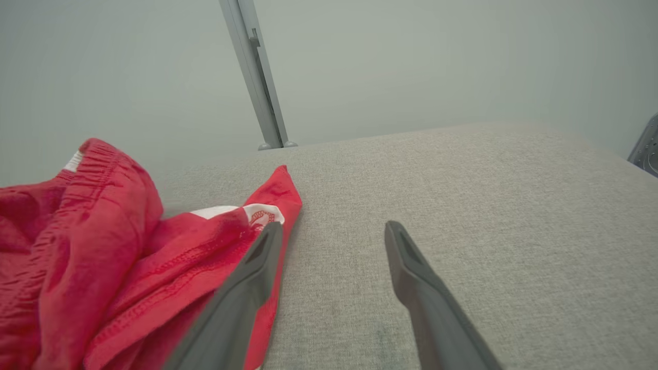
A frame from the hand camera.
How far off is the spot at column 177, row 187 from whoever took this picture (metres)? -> Around 0.306 m.
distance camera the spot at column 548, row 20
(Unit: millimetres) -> The spot at column 548, row 20 sits about 497 mm away.
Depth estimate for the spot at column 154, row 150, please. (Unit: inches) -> Looks like 28.4 in.
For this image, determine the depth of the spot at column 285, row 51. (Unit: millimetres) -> Roughly 566 mm.
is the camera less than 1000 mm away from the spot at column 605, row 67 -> yes
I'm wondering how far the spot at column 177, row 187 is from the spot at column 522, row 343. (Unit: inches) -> About 13.8 in.
